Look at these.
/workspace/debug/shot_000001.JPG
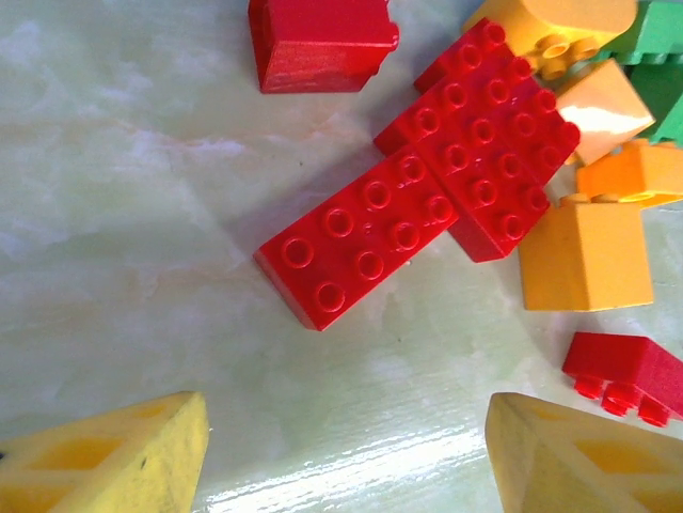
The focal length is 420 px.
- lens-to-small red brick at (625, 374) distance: 6.0 inches
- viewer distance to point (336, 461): 5.6 inches
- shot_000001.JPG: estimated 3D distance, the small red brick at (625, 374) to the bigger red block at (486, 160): 3.7 inches
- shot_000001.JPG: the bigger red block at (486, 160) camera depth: 5.9 inches
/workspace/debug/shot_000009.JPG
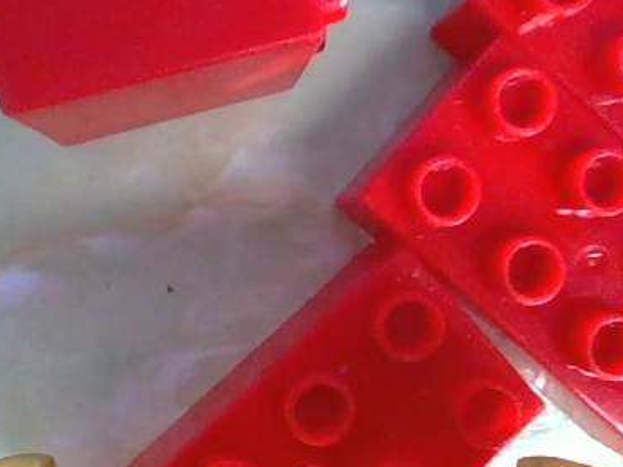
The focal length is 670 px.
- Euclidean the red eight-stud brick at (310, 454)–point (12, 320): 2.0 inches
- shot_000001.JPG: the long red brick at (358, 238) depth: 5.2 inches
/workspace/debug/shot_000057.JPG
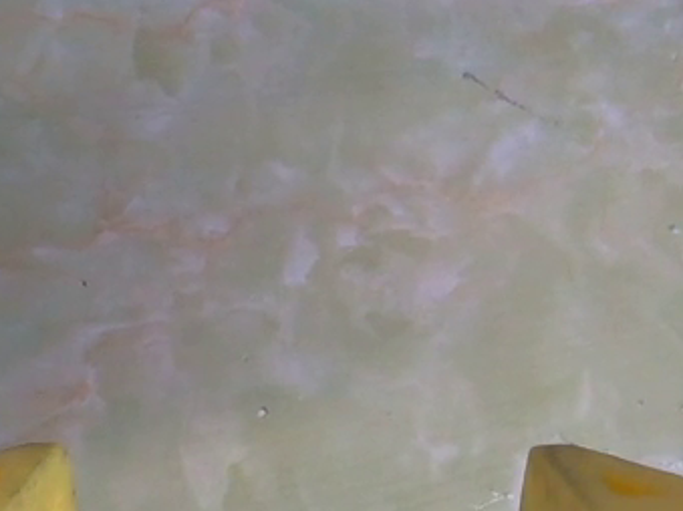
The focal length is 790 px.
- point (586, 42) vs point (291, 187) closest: point (291, 187)
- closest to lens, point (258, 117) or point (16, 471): point (16, 471)
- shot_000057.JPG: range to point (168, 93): 8.0 inches
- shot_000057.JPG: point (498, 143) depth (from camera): 9.1 inches
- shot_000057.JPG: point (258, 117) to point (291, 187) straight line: 0.8 inches
